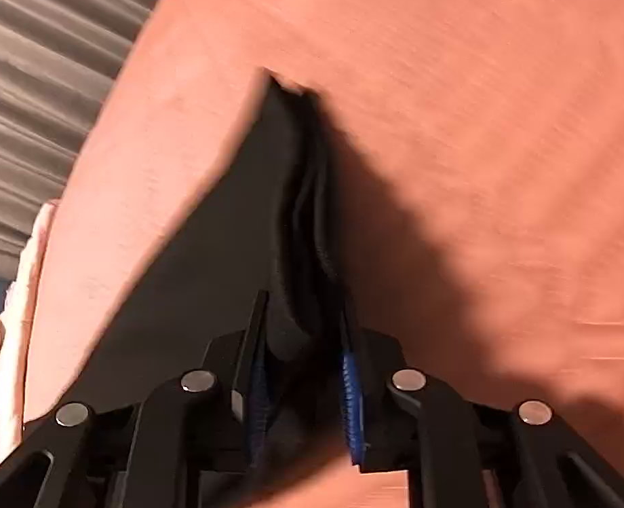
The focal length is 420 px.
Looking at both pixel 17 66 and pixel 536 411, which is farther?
pixel 17 66

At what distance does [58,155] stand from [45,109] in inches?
10.41

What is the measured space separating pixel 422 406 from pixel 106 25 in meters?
1.797

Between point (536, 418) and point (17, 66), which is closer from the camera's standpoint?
point (536, 418)

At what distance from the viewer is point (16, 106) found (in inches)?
55.92

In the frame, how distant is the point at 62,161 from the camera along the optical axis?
1689mm

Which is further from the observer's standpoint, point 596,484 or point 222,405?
point 222,405

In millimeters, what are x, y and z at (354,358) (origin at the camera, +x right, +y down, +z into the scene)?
(10, 24, 92)

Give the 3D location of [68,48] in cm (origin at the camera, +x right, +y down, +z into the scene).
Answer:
(-101.7, -81.5, 135.0)

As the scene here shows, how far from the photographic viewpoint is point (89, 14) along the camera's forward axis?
1.293m

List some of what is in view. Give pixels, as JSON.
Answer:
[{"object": "pants", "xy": [238, 227]}]

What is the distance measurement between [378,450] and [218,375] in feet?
0.121

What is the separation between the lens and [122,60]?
4.837 feet

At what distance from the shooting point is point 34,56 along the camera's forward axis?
1.284 metres

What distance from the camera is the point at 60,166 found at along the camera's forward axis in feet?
5.567

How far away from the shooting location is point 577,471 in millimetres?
58

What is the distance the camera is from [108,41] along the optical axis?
4.584 ft
